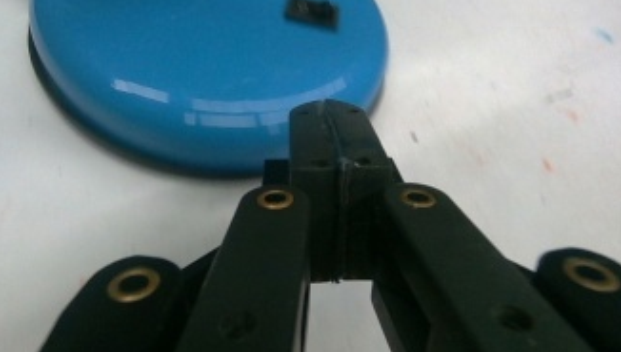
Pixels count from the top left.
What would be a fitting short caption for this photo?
Closed gripper beside a shiny round object
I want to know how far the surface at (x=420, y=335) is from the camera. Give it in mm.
Approximately 72 mm.
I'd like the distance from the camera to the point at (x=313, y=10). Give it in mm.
Approximately 164 mm.
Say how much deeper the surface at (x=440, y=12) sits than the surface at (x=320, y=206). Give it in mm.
Approximately 147 mm.
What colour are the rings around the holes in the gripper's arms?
The rings are a brassy gold colour.
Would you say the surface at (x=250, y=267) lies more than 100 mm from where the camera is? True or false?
False.
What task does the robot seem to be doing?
Possibly reaching for a small dark piece
